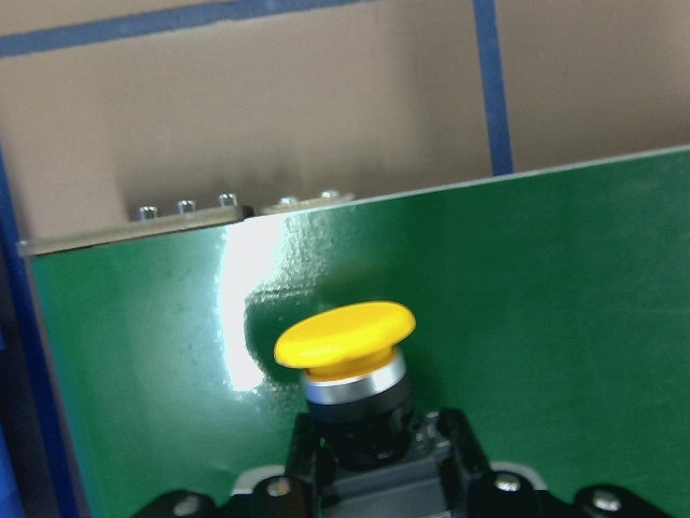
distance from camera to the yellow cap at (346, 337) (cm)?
about 14.1 cm

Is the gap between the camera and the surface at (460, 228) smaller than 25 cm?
yes

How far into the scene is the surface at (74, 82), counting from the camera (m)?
about 0.234 m

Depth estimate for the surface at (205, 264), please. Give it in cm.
about 17.4 cm

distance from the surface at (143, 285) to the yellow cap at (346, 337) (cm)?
about 7.9 cm

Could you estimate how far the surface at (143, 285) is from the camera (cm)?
about 17.5 cm

